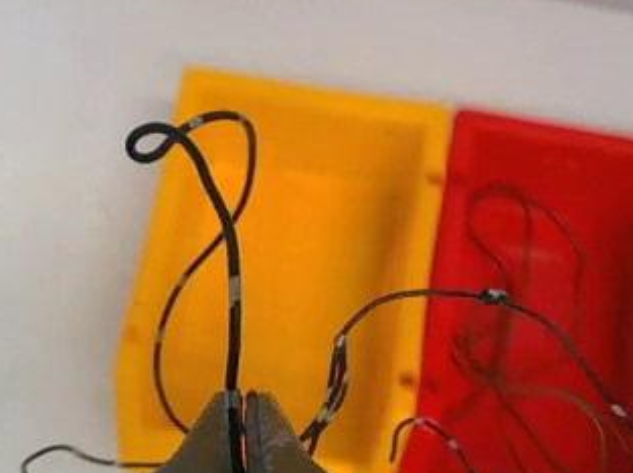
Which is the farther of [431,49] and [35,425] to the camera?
[431,49]

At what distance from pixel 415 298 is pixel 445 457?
87 millimetres

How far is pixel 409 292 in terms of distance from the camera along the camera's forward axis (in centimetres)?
33.4

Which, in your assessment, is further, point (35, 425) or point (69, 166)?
point (69, 166)

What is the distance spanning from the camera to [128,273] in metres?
0.401

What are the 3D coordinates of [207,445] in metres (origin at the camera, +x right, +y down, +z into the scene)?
(-0.015, 0.029, 0.108)

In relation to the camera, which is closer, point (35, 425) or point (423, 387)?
point (423, 387)

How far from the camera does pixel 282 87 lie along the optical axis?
0.359m

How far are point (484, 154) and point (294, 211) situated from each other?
0.329ft

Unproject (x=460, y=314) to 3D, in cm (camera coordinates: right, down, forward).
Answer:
(7.0, 3.9, 39.7)

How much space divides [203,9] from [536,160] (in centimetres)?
20.6

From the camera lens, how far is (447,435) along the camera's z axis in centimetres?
38.4

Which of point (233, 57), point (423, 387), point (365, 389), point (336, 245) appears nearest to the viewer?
point (423, 387)

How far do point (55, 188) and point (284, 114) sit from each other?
0.442ft

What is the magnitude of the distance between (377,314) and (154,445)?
122 mm

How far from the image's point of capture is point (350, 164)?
398 mm

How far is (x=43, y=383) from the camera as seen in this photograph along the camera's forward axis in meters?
0.380

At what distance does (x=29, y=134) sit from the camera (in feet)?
1.392

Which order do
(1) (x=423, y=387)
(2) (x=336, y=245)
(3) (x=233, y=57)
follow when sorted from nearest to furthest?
1. (1) (x=423, y=387)
2. (2) (x=336, y=245)
3. (3) (x=233, y=57)

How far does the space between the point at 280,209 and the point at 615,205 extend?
0.530ft

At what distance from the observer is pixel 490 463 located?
1.248ft

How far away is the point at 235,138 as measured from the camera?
390 millimetres

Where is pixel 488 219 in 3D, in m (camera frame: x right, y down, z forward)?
(0.085, -0.008, 0.405)
